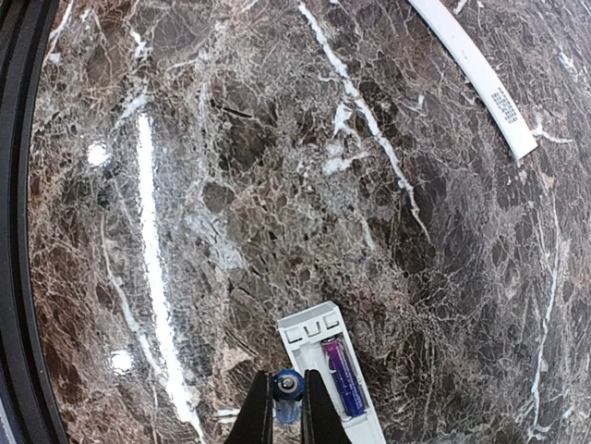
Operator: What's the spacing between the jaw tips and the strip near (487, 83)? Tell me briefly.
Robot: Estimated at 221 mm.
Operator: What's the spacing between the jaw tips and the battery near (339, 365)? Tell me briefly.
Robot: Estimated at 51 mm.
